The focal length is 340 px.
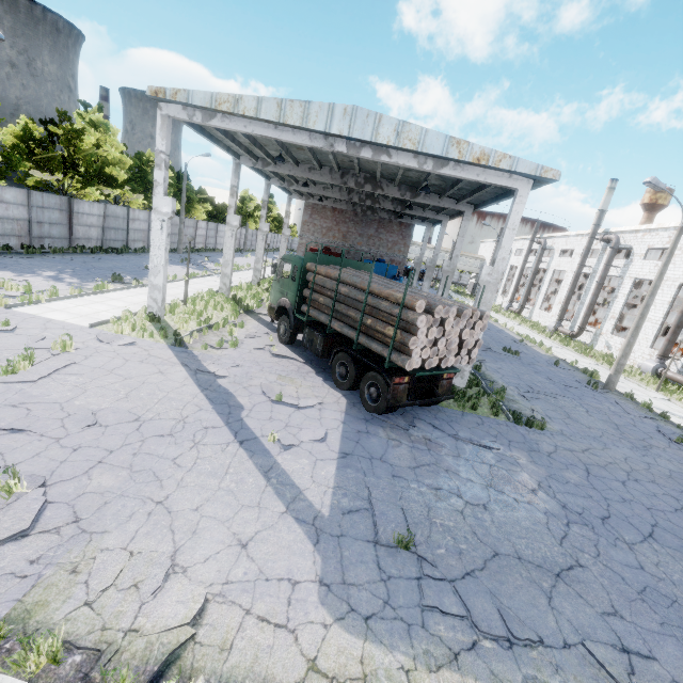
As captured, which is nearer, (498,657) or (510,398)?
(498,657)

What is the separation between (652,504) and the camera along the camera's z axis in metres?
8.49

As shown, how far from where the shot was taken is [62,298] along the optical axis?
46.5ft

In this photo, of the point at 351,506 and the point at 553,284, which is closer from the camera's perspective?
the point at 351,506

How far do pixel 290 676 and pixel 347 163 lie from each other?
18.9 m

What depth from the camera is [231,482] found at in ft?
20.5

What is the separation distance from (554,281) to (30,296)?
49.8 meters

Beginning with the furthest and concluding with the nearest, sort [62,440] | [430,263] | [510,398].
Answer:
[430,263]
[510,398]
[62,440]

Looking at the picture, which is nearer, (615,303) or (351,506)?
(351,506)

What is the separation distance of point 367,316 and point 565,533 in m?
6.61

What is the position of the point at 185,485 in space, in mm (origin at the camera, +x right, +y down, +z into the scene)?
(-2736, 2512, 5977)

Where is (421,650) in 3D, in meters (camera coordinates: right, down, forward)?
(0.98, 3.82, 4.22)

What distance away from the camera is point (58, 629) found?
143 inches

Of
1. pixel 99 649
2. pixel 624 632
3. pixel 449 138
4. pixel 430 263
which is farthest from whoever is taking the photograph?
pixel 430 263

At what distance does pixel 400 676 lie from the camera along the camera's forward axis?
3916mm

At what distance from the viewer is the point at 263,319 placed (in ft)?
58.2

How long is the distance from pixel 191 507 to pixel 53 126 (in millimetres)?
32185

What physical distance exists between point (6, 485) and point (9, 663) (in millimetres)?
2509

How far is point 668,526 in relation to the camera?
7738mm

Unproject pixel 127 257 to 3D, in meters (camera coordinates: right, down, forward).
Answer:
(-17.20, -6.73, 27.45)

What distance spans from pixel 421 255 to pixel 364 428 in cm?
2588

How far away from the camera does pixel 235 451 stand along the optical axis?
711 cm

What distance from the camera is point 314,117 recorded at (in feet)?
37.8
